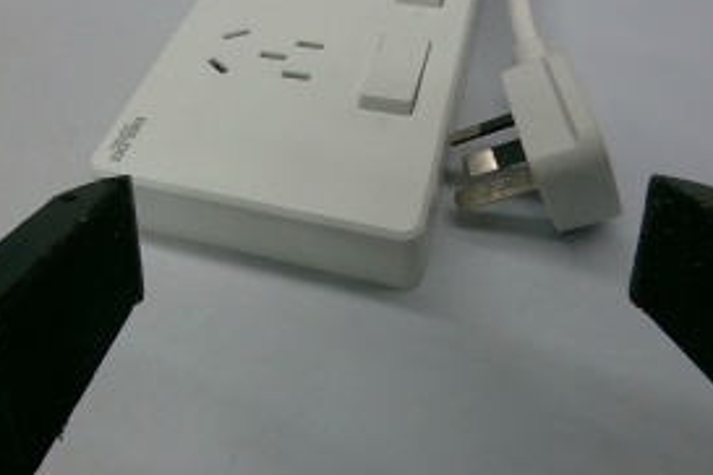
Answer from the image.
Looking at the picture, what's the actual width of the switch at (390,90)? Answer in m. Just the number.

0.013

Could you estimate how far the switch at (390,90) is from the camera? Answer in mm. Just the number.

148

